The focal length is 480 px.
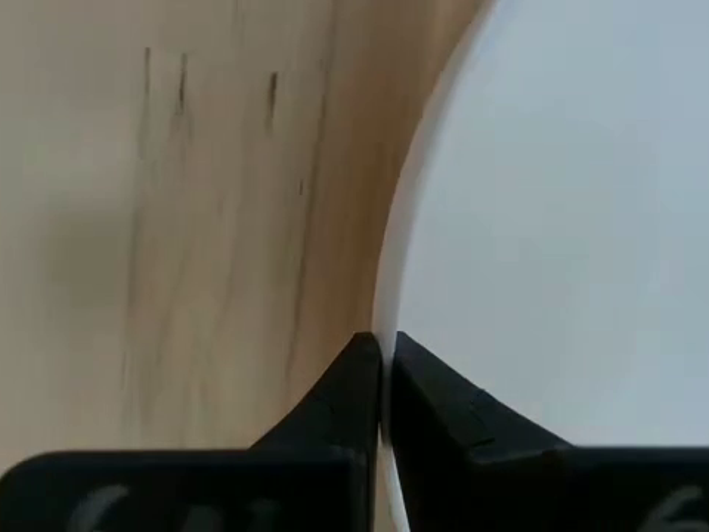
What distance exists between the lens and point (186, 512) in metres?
0.036

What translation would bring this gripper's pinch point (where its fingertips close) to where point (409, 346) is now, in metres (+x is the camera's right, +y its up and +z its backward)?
(0.006, 0.004, 0.013)

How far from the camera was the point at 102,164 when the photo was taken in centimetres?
13.7

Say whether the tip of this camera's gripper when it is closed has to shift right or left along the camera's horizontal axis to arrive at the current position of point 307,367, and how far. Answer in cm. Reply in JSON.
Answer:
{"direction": "left", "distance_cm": 2.2}

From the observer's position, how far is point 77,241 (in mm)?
139

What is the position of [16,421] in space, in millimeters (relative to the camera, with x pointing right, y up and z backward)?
(-107, -49, -144)

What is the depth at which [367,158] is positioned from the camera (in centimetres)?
16.2

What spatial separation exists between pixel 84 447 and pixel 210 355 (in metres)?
0.051

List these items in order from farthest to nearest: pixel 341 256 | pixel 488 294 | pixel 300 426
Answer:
pixel 341 256
pixel 488 294
pixel 300 426

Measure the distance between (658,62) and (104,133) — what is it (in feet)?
0.488

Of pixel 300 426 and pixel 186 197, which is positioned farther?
pixel 186 197

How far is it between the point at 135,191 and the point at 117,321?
42 mm

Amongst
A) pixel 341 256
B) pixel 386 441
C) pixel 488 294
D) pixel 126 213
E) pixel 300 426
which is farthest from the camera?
pixel 341 256

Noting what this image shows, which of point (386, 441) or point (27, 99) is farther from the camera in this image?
point (27, 99)

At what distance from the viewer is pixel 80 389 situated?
0.149m

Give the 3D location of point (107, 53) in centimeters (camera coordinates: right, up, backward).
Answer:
(-7.0, 6.0, -13.1)

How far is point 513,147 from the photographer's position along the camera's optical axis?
0.377ft

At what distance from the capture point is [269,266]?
0.160 metres

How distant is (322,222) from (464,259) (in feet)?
0.198

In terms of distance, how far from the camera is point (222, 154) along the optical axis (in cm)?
14.7

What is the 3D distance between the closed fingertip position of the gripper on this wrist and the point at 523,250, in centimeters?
4.6

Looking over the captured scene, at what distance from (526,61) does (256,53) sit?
0.258ft

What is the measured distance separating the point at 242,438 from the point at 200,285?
0.059 meters

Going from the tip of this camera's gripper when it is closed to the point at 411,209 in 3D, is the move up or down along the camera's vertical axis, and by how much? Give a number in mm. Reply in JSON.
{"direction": "up", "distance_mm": 33}

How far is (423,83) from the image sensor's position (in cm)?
16.2

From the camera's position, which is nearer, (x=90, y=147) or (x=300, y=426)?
(x=300, y=426)

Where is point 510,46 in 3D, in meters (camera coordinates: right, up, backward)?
(0.035, 0.049, -0.108)
